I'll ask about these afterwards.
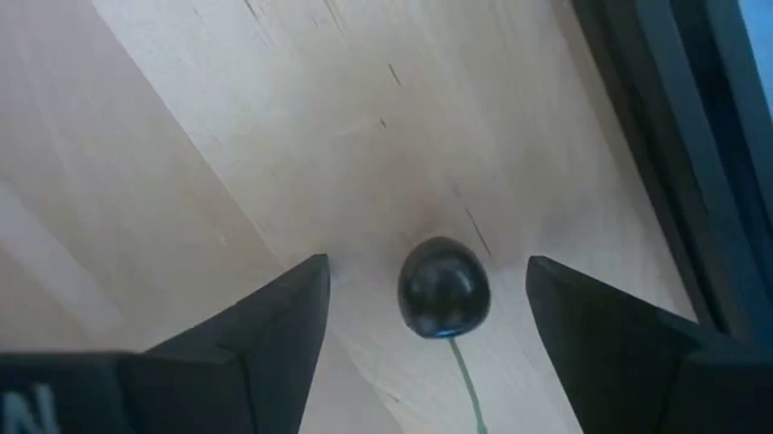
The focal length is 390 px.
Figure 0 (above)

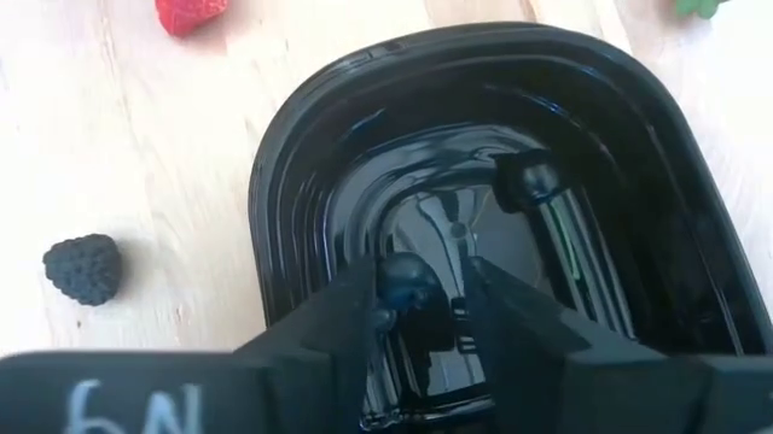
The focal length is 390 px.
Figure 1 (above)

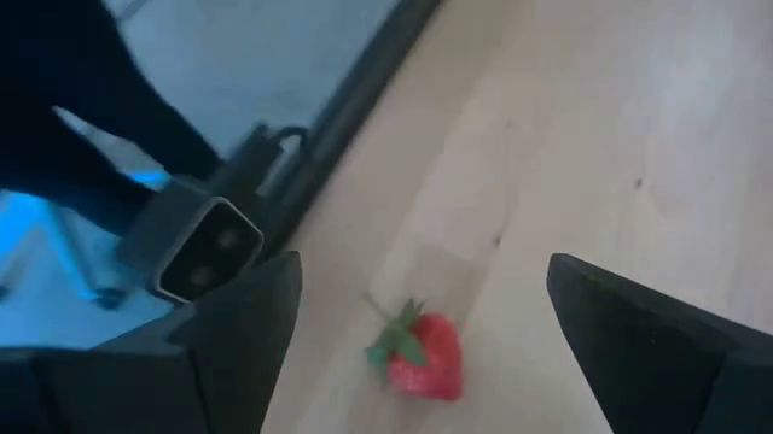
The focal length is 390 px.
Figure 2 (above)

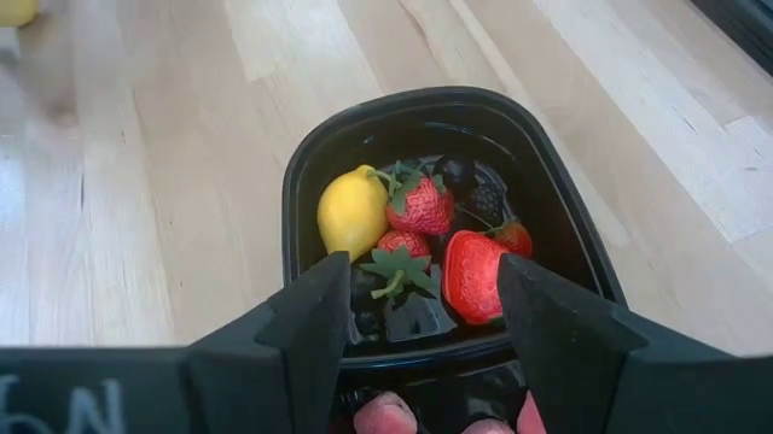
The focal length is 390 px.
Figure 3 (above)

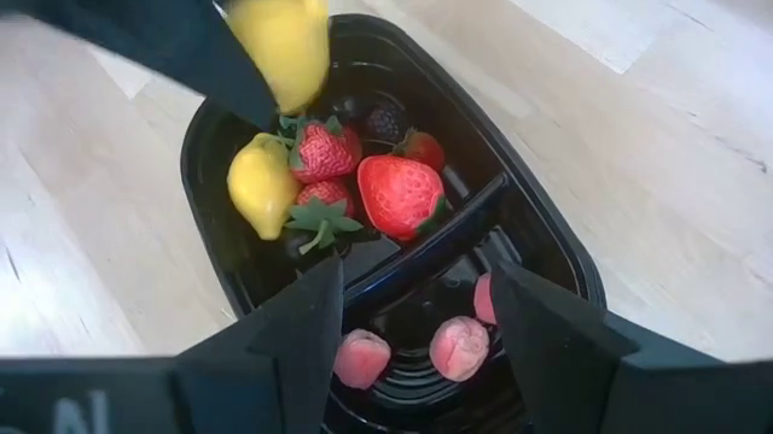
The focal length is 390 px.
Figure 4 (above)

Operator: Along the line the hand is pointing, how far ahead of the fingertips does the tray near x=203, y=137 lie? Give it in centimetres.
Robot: 13.4 centimeters
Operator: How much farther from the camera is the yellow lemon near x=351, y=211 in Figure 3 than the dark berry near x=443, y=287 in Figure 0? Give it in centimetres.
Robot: 12.4 centimeters
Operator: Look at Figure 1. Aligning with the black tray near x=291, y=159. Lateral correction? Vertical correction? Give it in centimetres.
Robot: 4.1 centimeters left / 2.9 centimeters up
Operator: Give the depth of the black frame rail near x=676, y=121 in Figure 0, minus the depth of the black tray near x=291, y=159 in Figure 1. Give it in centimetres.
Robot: -3.9 centimeters
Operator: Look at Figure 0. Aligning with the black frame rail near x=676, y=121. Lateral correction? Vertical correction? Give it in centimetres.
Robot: 5.5 centimeters right / 4.5 centimeters up
